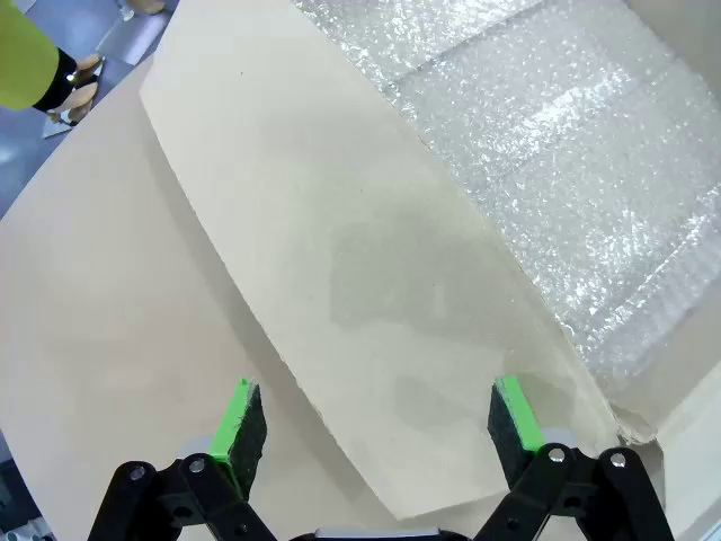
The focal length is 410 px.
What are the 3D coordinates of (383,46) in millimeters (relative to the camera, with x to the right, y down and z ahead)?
(15, -155, 245)

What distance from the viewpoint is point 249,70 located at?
0.607ft

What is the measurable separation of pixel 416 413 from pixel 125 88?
13.52 inches

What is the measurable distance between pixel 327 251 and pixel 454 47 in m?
0.171

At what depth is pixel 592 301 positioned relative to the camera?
21.1cm

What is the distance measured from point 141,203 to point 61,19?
2.097 m

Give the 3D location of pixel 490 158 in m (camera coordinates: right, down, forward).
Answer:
(0.077, -0.070, 0.228)

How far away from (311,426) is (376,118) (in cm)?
18.1

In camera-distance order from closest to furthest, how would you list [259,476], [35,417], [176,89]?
1. [176,89]
2. [259,476]
3. [35,417]

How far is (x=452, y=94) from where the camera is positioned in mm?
235

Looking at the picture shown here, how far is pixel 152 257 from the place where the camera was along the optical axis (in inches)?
10.57

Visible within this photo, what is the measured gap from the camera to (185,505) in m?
0.089

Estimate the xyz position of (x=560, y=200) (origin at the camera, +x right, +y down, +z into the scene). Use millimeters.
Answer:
(118, -46, 219)

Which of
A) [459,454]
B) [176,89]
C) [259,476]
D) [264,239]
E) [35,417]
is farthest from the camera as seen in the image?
[35,417]

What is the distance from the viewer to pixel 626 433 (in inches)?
4.79

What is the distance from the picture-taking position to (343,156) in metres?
0.166

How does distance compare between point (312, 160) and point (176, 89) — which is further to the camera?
point (176, 89)

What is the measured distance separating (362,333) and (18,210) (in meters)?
0.375

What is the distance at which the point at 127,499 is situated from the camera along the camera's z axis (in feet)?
0.250

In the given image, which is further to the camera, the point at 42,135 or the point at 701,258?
the point at 42,135

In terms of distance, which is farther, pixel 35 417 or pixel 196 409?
pixel 35 417

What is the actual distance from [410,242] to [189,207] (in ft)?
0.591

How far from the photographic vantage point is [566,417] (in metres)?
0.135
